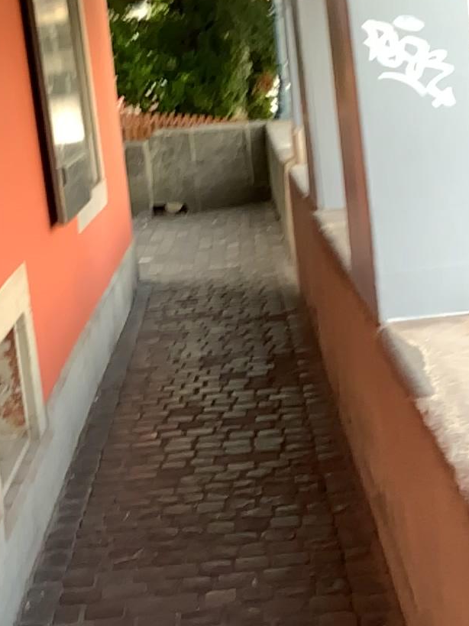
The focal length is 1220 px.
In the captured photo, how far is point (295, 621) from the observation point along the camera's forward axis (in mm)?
3071

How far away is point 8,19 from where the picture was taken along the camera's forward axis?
13.5 ft

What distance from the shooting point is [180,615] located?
315cm

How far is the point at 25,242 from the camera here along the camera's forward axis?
410cm

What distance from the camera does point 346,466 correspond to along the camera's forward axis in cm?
389

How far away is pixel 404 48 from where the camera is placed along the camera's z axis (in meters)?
2.85

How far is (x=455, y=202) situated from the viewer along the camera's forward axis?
9.62ft

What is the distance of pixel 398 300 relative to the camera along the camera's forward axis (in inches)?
118
